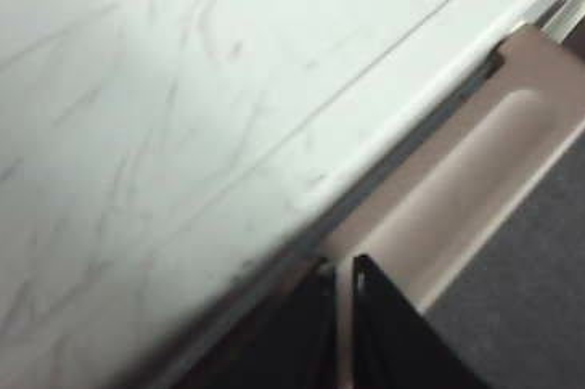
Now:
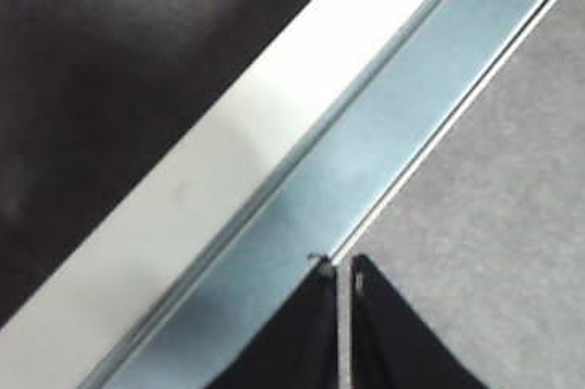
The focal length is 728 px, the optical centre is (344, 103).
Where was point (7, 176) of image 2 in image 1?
out of view
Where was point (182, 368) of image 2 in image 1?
out of view
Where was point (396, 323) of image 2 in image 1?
on the gripper
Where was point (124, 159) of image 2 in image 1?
out of view
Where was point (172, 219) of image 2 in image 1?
out of view
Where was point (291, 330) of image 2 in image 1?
on the gripper
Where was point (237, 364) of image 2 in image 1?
on the gripper
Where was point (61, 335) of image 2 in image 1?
out of view
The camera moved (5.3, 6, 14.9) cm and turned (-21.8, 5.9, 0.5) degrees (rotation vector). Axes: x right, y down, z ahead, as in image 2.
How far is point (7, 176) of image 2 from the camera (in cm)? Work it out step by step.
Match in image 1: out of view, so can't triangulate
Estimated depth: about 17.5 cm
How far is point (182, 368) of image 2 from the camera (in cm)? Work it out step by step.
Match in image 1: out of view, so can't triangulate
Estimated depth: about 14.2 cm
